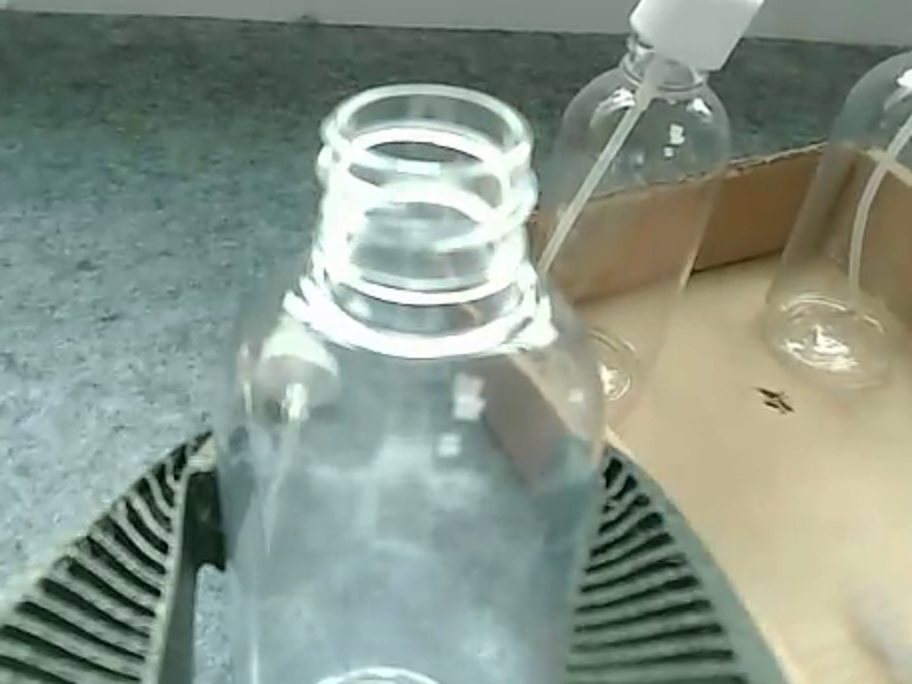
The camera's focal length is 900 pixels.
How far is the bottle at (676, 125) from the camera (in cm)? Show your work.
True span ≈ 3.7 cm
Endpoints: (580, 92), (729, 144)
Apparent span = √((729 − 580)² + (144 − 92)²) = 158 px
Distance from the camera = focal length × true span / apparent span = 900 × 3.7 / 158 = 21.1 cm
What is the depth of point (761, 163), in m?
0.30
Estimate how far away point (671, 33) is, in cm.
19.8
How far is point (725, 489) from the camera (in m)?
0.25
